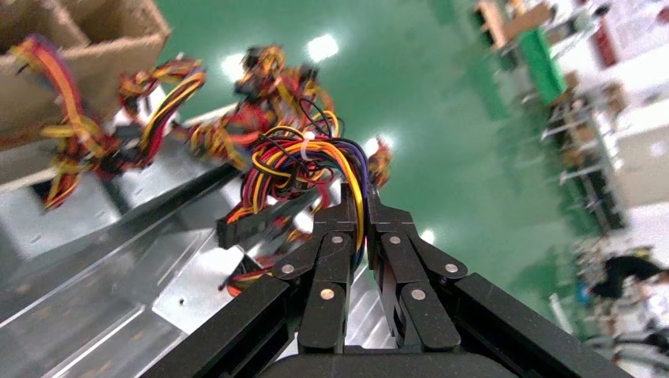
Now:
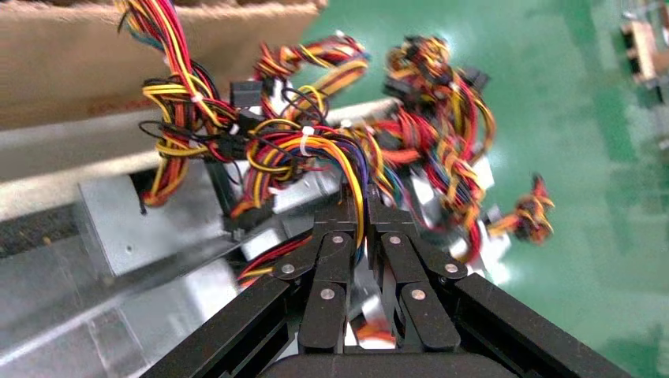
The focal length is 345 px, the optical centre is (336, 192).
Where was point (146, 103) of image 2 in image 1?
[23, 138]
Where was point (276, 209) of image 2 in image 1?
[154, 197]
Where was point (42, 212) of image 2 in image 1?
out of view
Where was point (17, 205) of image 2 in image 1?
out of view
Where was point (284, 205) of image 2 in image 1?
[161, 193]
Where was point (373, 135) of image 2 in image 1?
[219, 127]
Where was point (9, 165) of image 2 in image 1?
out of view
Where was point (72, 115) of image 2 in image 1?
out of view
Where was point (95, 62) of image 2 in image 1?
out of view
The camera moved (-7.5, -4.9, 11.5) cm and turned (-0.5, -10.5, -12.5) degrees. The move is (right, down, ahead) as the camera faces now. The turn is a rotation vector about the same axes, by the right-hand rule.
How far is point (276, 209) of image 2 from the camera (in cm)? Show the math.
Match in image 1: (154, 197)
Lens distortion: small
With the camera's turn undone = (154, 197) rotated by (0.5, 10.5, 12.5) degrees = (231, 164)
Disparity in x = 231 - 276 = -45 px
Pixels from centre = 231 - 336 = -105 px
Depth = (focal length * move right - pixels from centre * move ahead) / disparity = (345 * (-7.5) - (-105) * 11.5) / (-45) = (-2587.5 - (-1207.5)) / (-45) = -1380 / (-45) = 30.7 cm
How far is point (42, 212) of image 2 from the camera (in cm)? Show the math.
Match in image 1: out of view, so can't triangulate
Depth by eye: about 26.5 cm
